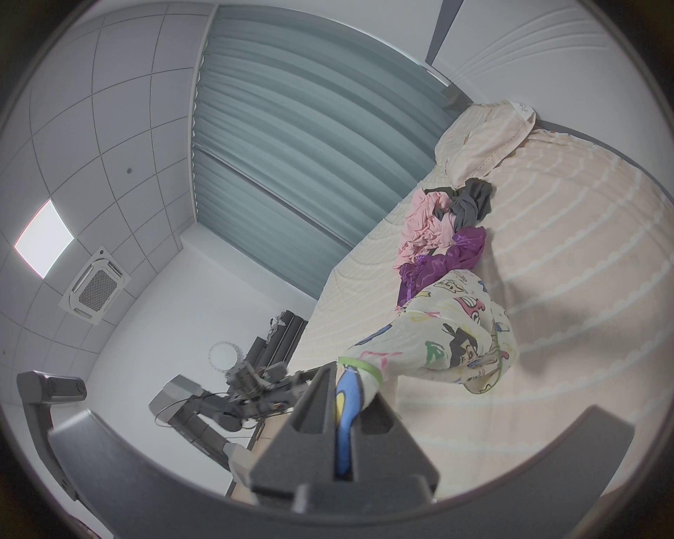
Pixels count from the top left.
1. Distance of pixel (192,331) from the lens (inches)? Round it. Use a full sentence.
The distance between the lens and pixel (192,331) is 96in.
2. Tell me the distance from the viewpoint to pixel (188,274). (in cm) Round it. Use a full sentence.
Looking through the camera, pixel (188,274) is about 278cm away.
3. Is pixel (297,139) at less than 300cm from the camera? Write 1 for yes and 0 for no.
1
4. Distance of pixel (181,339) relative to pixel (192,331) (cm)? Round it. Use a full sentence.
The segment joining pixel (192,331) and pixel (181,339) has a length of 23cm.
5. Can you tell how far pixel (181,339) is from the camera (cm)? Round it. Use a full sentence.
From the viewpoint of this photo, pixel (181,339) is 229cm away.
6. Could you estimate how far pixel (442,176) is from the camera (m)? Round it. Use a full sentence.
The distance from the camera to pixel (442,176) is 0.78m.
